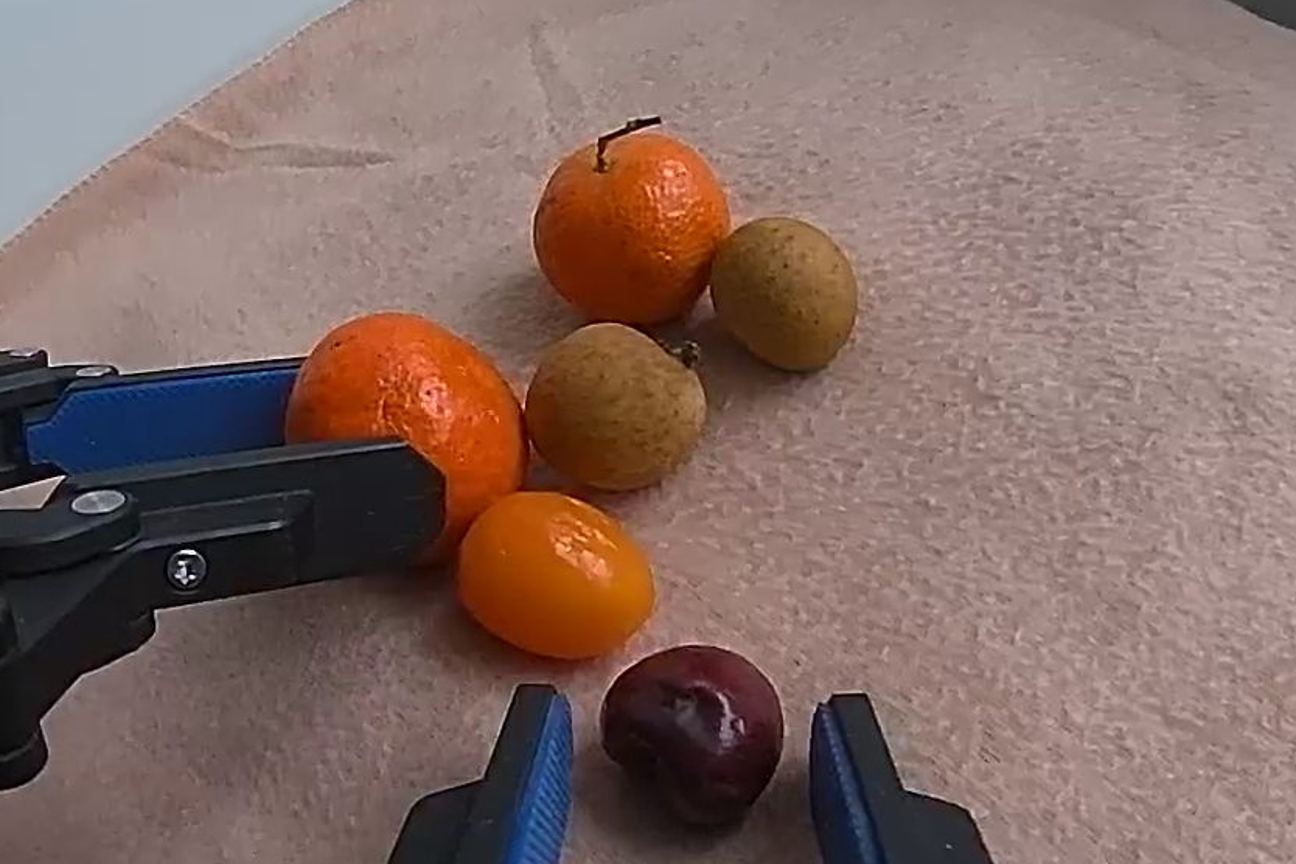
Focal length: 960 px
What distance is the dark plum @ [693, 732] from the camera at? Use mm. 114
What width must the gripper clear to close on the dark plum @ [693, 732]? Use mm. 23
